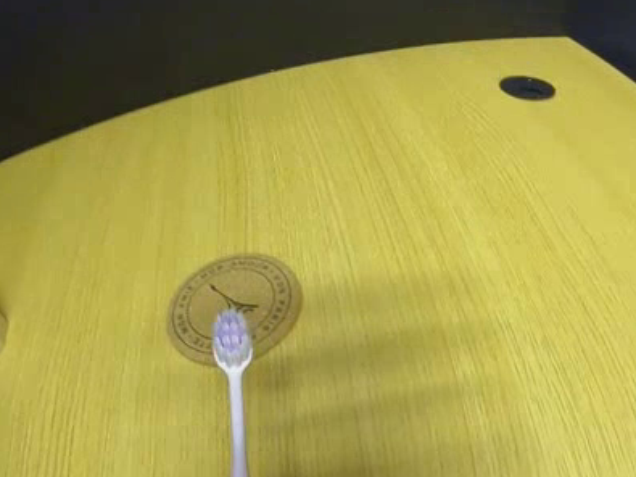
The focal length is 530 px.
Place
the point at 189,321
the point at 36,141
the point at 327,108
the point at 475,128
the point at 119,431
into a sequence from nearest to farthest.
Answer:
the point at 119,431, the point at 189,321, the point at 475,128, the point at 327,108, the point at 36,141

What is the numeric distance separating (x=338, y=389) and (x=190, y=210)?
0.742ft

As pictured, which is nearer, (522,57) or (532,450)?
(532,450)

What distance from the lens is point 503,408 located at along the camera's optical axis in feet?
0.821

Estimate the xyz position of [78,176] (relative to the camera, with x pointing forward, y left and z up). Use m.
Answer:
(0.513, 0.252, 0.086)

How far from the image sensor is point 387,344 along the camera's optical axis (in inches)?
11.54

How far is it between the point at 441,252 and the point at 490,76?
296 millimetres

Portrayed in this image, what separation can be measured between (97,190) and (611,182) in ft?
1.528

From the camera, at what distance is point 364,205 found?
1.279 ft

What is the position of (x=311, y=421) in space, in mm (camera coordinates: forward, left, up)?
(262, 1, -111)

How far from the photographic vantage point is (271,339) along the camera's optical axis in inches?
12.16

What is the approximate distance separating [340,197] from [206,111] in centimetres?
24.3

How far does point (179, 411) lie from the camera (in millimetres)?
278

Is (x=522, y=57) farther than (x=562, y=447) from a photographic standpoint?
Yes

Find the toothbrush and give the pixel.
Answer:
(237, 464)

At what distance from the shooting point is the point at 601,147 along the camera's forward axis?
0.406 m

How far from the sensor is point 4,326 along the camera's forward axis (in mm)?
353

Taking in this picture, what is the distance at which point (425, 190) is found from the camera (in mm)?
391
